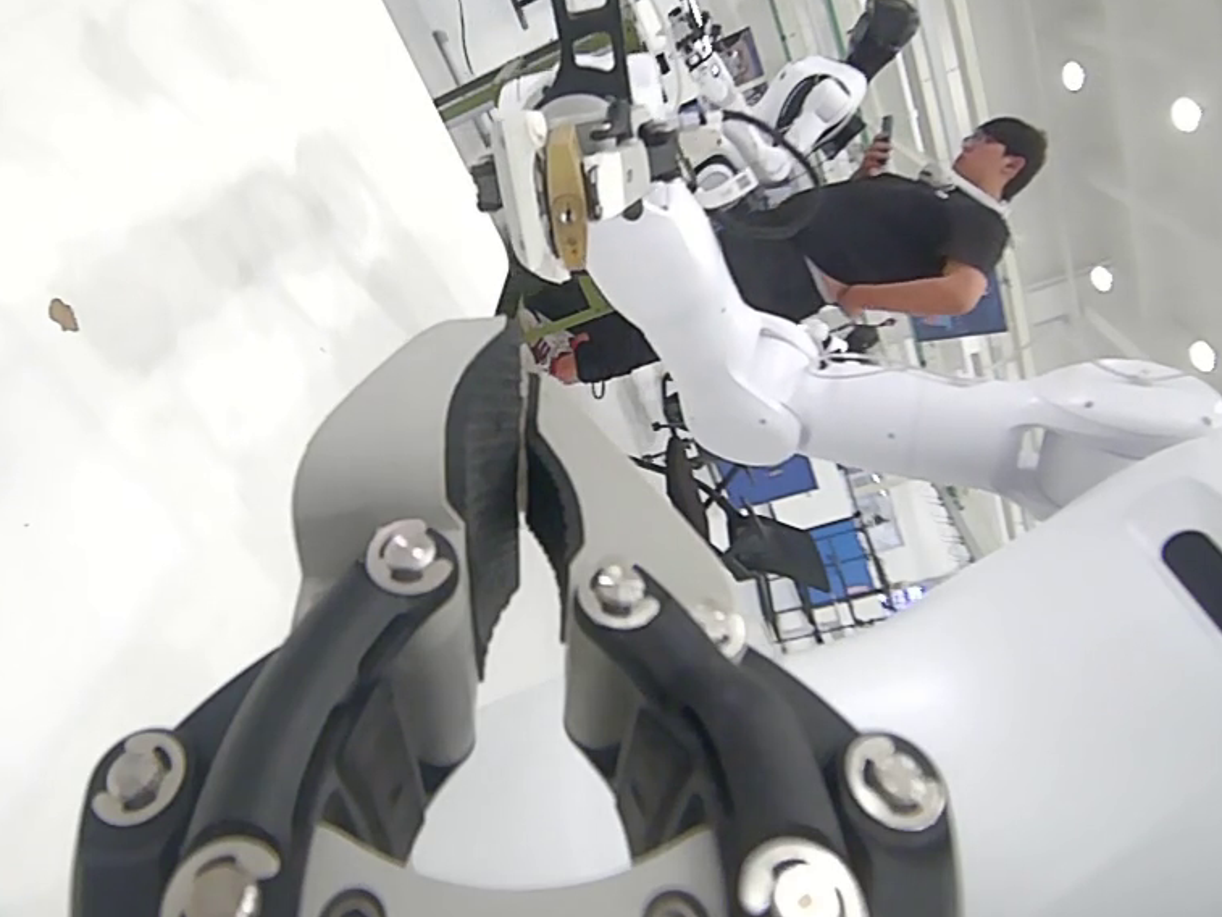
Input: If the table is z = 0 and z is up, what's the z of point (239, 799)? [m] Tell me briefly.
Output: Measured up from the table, point (239, 799) is at 0.188 metres.
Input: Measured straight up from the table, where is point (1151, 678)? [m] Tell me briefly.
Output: Relative to the table, the height of point (1151, 678) is 0.356 metres.
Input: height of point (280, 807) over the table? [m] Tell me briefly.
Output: Point (280, 807) is 0.191 metres above the table.
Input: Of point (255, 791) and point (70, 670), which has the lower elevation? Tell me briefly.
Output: Of point (255, 791) and point (70, 670), point (70, 670) is lower.
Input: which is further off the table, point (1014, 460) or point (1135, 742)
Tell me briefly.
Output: Of point (1014, 460) and point (1135, 742), point (1014, 460) is higher.
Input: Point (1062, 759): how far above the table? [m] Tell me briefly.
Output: Point (1062, 759) is 0.308 metres above the table.
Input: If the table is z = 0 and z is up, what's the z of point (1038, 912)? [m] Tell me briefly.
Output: Relative to the table, the height of point (1038, 912) is 0.277 metres.
